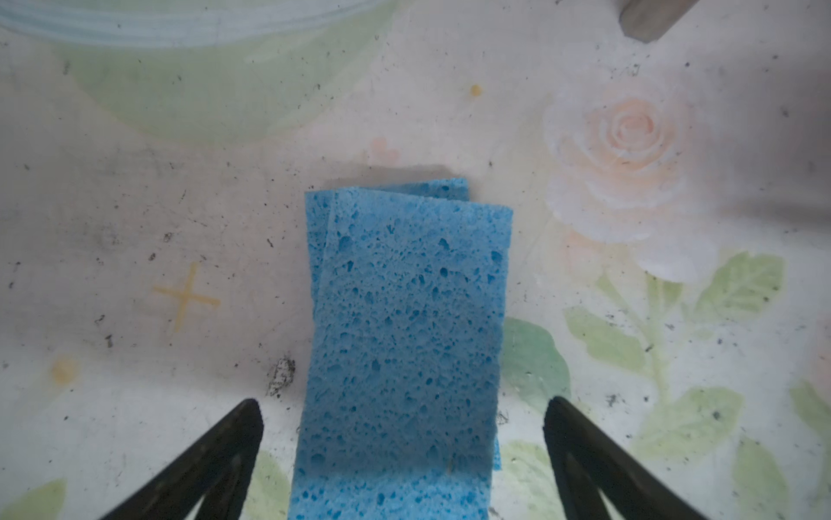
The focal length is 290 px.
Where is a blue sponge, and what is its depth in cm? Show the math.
Location: (399, 425)
Endpoints: (312, 352), (498, 371)
Size in pixels = sqrt((498 - 312)**2 + (371 - 352)**2) = 187 px
True size ~ 7.3 cm
Distance from the camera = focal length * true size / size in pixels = 290 * 7.3 / 187 = 11.3 cm
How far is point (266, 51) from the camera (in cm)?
15.8
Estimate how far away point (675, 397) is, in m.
0.14
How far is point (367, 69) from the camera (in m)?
0.16
